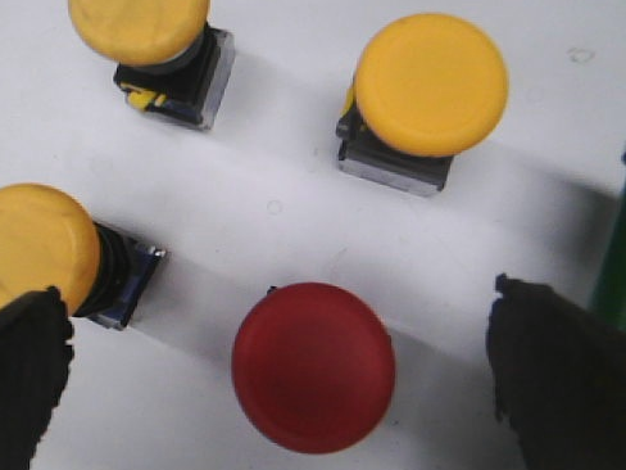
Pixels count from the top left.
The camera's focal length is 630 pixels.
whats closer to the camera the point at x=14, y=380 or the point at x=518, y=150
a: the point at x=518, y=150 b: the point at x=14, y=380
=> b
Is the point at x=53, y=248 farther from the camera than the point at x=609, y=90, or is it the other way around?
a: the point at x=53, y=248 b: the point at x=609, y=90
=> b
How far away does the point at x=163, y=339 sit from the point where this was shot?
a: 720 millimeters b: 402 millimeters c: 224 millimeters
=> c
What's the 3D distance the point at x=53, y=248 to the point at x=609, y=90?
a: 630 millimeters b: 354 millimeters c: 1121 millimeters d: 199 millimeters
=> d
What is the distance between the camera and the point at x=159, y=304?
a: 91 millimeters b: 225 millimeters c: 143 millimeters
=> b
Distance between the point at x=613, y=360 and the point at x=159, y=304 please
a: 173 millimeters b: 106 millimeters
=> a
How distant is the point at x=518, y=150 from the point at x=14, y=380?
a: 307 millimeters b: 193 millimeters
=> b
